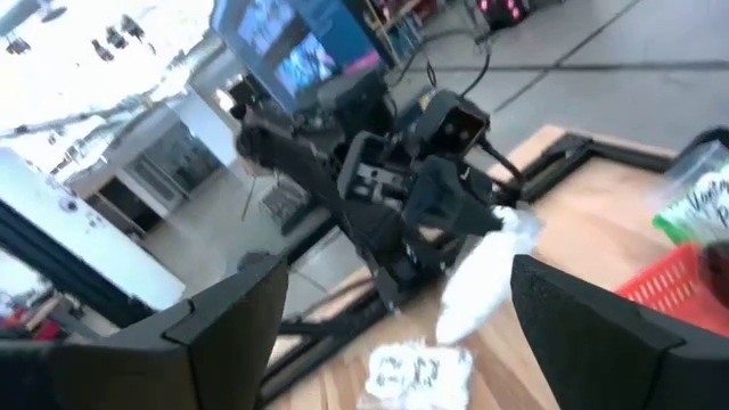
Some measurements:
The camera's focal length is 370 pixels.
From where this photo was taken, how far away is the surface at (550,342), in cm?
8.7 centimeters.
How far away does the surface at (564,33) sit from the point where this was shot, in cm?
322.0 centimeters.
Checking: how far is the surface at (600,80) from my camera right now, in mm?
2348 millimeters.
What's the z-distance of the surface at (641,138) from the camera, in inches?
68.7 inches.
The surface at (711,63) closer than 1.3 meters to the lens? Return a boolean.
False
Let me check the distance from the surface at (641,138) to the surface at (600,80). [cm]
79.7 centimeters.
